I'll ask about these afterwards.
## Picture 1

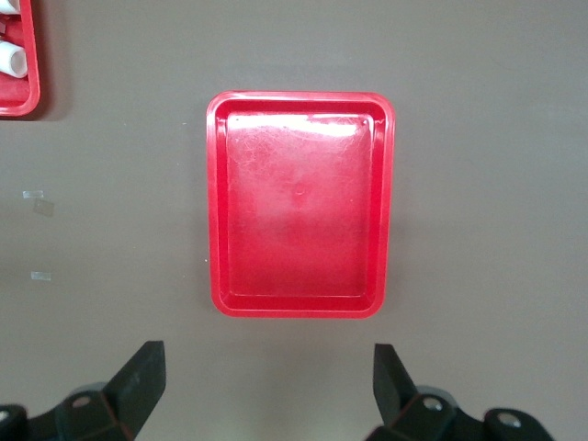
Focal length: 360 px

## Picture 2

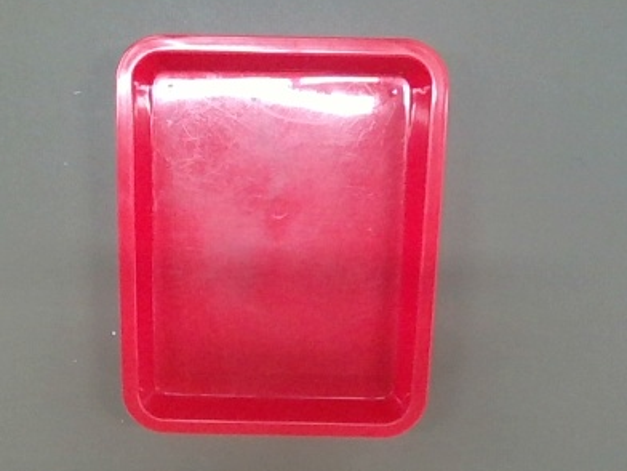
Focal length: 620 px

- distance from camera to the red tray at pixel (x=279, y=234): 54.0 centimetres.
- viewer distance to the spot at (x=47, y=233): 52.7 centimetres.
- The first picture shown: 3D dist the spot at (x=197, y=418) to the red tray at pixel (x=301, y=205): 41.5 centimetres.
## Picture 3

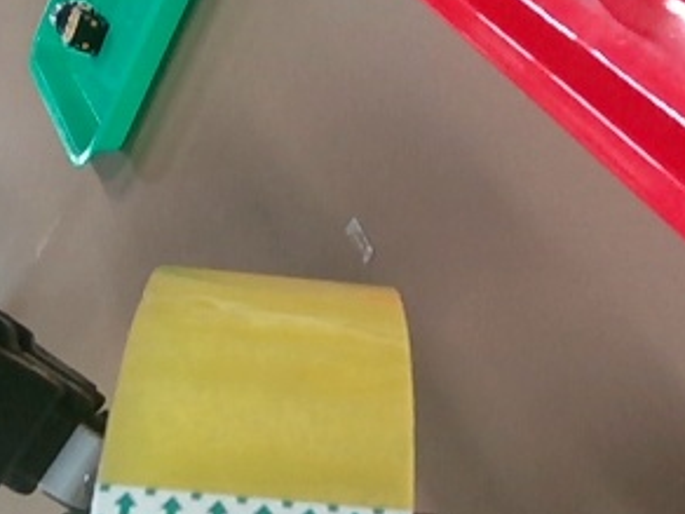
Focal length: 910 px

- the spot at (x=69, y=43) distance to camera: 80.6 centimetres.
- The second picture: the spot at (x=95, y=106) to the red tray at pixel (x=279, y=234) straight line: 19.1 centimetres.
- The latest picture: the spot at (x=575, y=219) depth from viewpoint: 36.2 centimetres.
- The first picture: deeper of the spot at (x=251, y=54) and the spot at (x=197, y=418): The spot at (x=197, y=418).
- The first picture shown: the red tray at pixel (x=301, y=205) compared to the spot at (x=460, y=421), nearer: The spot at (x=460, y=421).
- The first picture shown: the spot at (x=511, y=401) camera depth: 60.7 centimetres.
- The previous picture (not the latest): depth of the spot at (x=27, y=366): 54.1 centimetres.
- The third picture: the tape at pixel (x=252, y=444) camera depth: 14.2 centimetres.
